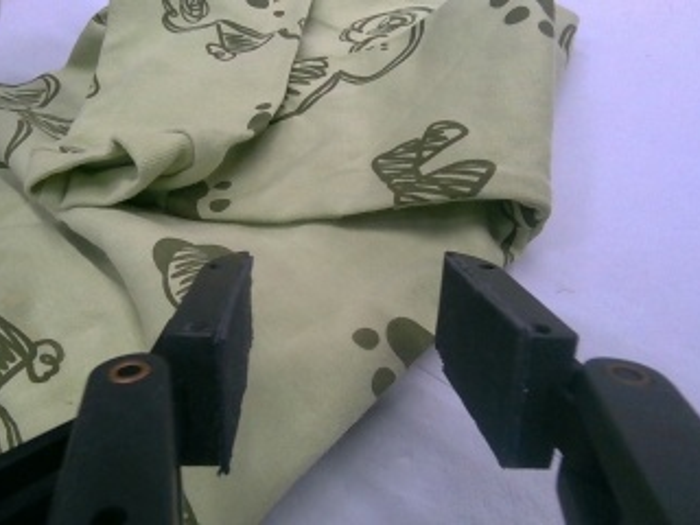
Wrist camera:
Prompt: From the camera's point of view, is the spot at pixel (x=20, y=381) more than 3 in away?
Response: Yes

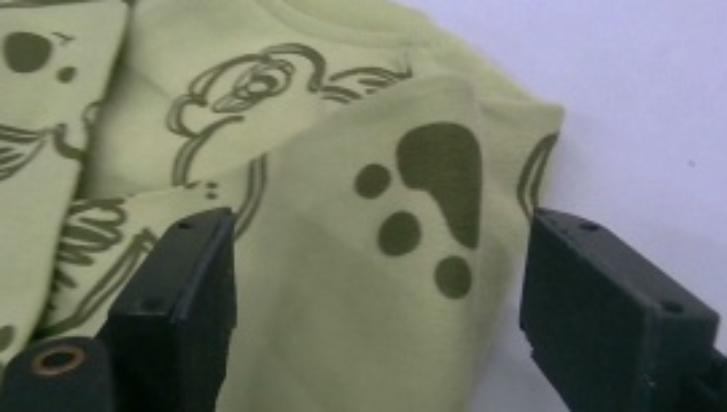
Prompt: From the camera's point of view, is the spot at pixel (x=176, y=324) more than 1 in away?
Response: Yes

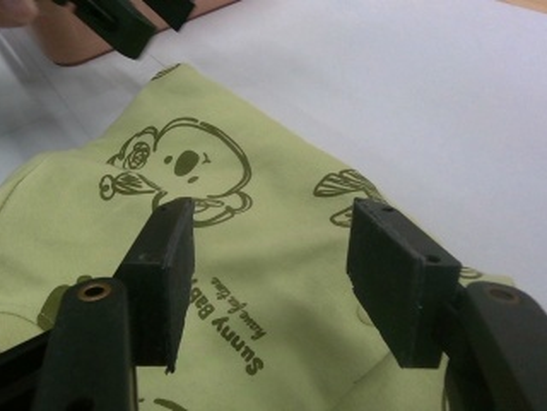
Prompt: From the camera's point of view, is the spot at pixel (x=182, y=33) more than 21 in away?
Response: No

